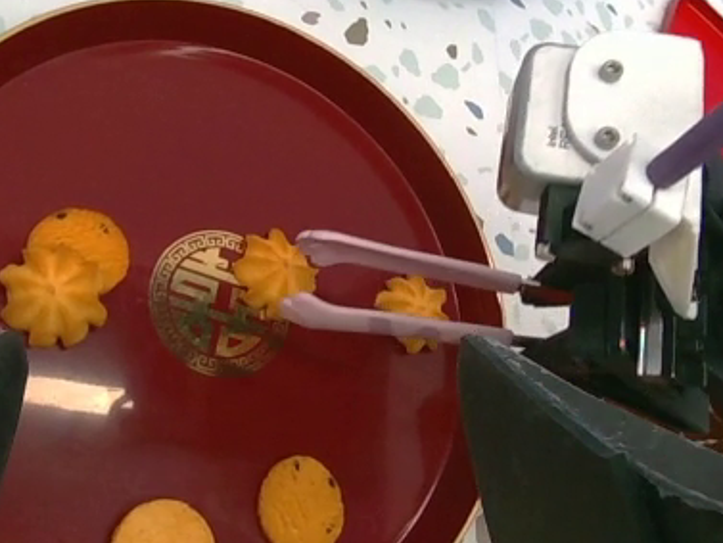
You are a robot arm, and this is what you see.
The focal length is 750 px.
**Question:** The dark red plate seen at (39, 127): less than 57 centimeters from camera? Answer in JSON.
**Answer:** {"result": true}

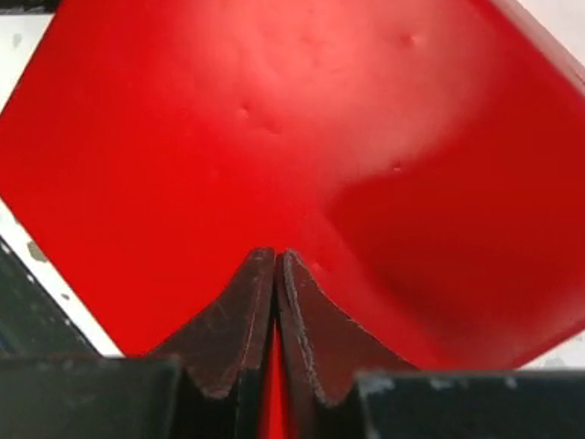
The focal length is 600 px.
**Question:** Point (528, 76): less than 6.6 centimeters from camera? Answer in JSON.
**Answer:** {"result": false}

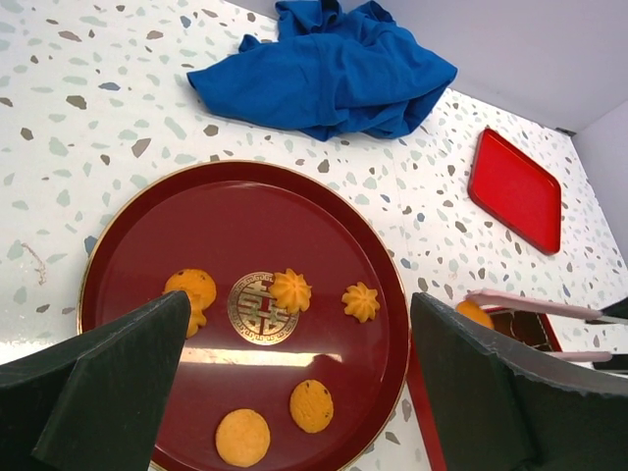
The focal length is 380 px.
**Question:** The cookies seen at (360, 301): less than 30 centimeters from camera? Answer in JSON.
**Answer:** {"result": false}

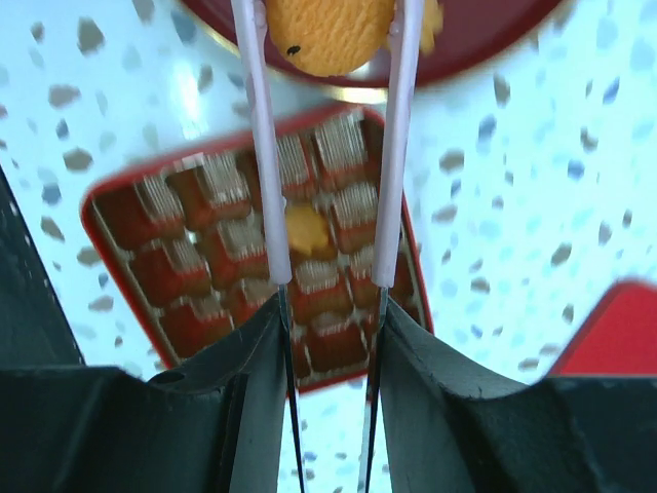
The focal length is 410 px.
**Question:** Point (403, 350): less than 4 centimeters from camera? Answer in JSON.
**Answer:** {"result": false}

